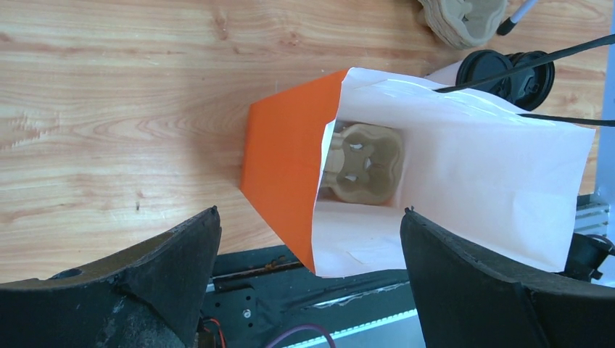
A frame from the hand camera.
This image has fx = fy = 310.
[request] To get my fingers lined up with the lid at column 485, row 63, which way and how far do I move sideways? Roughly is fine.
[reply] 211mm right
[request] Forward distance along the approach axis, fingertips to the lid at column 485, row 63? Roughly is fine.
[reply] 267mm
